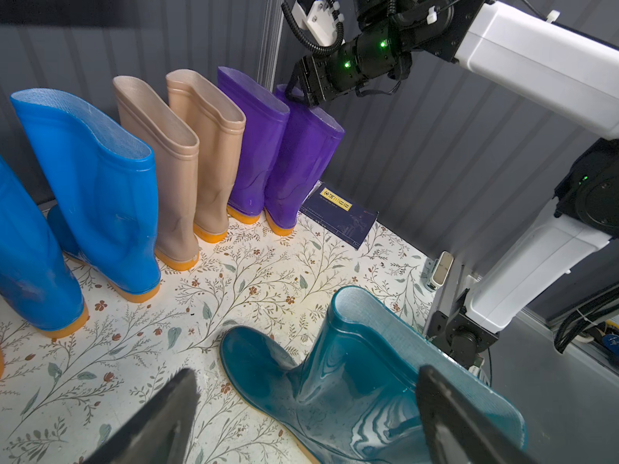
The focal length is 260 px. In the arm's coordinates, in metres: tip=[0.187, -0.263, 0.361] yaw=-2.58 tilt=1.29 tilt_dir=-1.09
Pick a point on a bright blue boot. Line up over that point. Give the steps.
Bright blue boot: at (58, 313)
Spot straight below the gripper: below the image
Offset right in the image ≈ -0.260 m
Offset up in the image ≈ 0.142 m
Image right, in the arm's axes = (cos(yaw), sin(yaw)) = (cos(-2.58), sin(-2.58)) = (-0.846, -0.533)
Image up, in the arm's axes = (-sin(yaw), cos(yaw)) = (0.533, -0.846)
Move = offset right × image right + offset up × image up = -0.260 × (-0.846, -0.533) + 0.142 × (0.533, -0.846) = (0.296, 0.018) m
Target = tip + move = (0.187, -0.263) + (0.296, 0.018) = (0.483, -0.245) m
Distance to move = √(0.296² + 0.018²) = 0.297 m
Lined up to begin with (within 0.02 m)? 0.297 ≥ 0.02, so no
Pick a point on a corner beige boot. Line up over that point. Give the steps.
Corner beige boot: at (148, 120)
Spot straight below the gripper: below the image
Offset right in the image ≈ -0.175 m
Offset up in the image ≈ 0.278 m
Image right, in the arm's axes = (cos(yaw), sin(yaw)) = (cos(-2.58), sin(-2.58)) = (-0.846, -0.533)
Image up, in the arm's axes = (-sin(yaw), cos(yaw)) = (0.533, -0.846)
Move = offset right × image right + offset up × image up = -0.175 × (-0.846, -0.533) + 0.278 × (0.533, -0.846) = (0.296, -0.142) m
Target = tip + move = (0.187, -0.263) + (0.296, -0.142) = (0.483, -0.405) m
Distance to move = √(0.296² + (-0.142)²) = 0.328 m
Lined up to begin with (within 0.02 m)? 0.328 ≥ 0.02, so no
